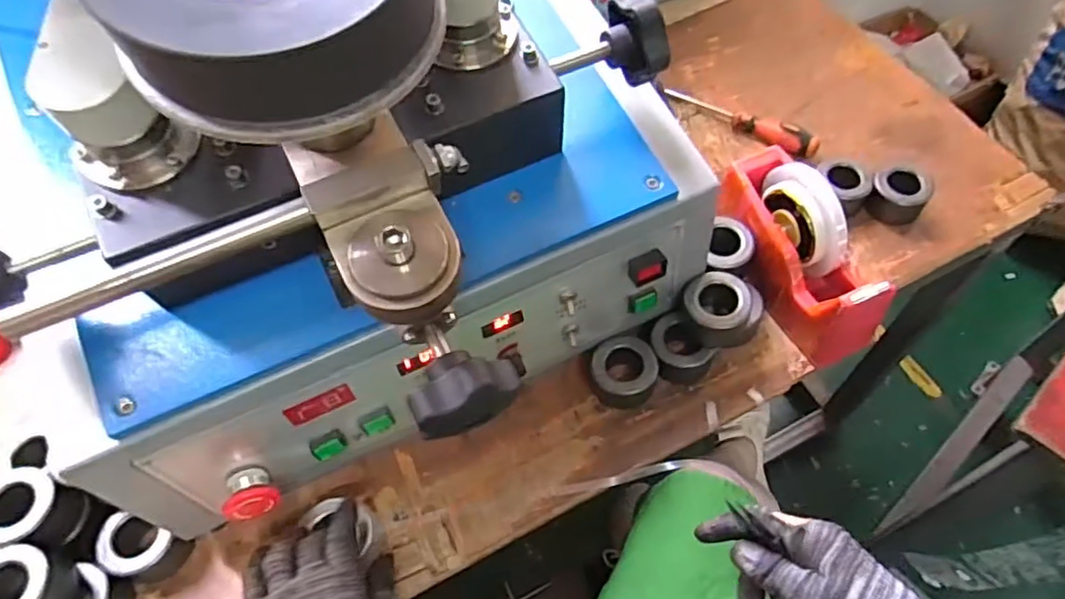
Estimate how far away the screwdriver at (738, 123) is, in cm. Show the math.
Edges: (662, 88), (815, 153)
Actual span across the line of sight ~ 19.8 cm
Apparent span = sqrt((815 - 662)**2 + (153 - 88)**2) = 166 px
Focal length ~ 640 px
Depth = focal length * actual span / apparent span = 640 * 19.8 / 166 = 76.3 cm
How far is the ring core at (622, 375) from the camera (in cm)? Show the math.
Edges: (623, 334), (623, 408)
Actual span across the line of sight ~ 6.9 cm
Apparent span = 408 - 334 = 74 px
Depth = focal length * actual span / apparent span = 640 * 6.9 / 74 = 59.7 cm
